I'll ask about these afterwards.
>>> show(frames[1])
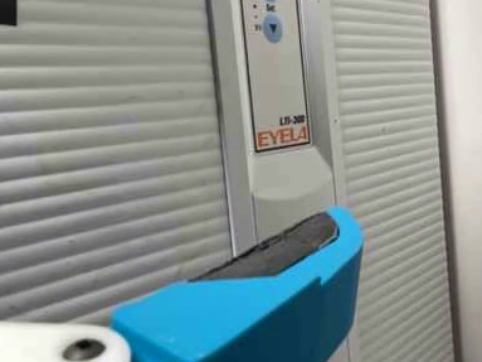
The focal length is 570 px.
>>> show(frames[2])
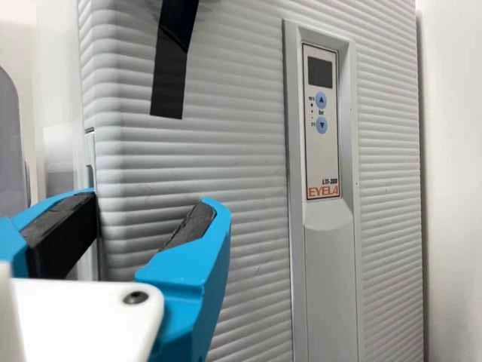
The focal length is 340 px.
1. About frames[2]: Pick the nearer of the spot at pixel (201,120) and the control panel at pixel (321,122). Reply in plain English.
the spot at pixel (201,120)
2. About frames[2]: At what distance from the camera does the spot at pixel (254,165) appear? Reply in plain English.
The spot at pixel (254,165) sits about 13.0 centimetres away.
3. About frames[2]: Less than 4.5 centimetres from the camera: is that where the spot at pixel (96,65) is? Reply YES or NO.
NO.
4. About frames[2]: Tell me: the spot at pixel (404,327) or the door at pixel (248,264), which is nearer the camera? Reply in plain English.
The door at pixel (248,264) is closest.
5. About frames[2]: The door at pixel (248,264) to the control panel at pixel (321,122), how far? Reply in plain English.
My estimate is 6.7 centimetres.
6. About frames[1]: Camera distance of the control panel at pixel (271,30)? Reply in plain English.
That's 14.5 centimetres.
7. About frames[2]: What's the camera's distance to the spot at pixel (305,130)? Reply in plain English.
14.2 centimetres, roughly.
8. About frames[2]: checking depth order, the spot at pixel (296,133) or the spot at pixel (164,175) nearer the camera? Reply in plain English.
The spot at pixel (164,175), I think.
